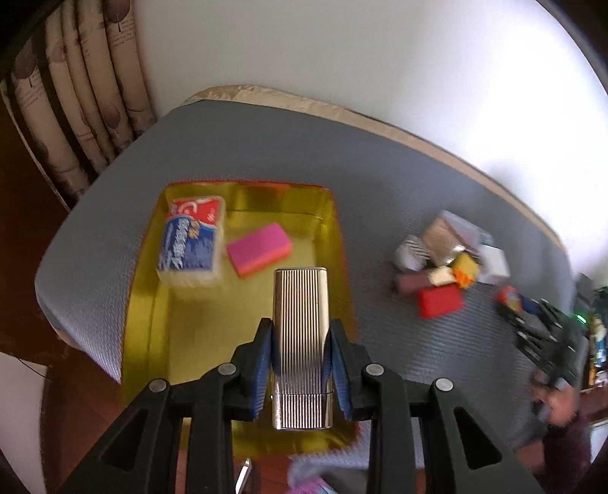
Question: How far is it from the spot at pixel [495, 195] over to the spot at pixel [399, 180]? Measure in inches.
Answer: 14.6 in

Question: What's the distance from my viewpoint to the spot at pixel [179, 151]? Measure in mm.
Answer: 343 mm

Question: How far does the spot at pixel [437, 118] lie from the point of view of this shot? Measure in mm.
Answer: 407 mm

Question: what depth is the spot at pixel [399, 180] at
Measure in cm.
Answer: 39.6 cm

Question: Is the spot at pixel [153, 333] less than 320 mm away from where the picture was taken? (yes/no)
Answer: yes

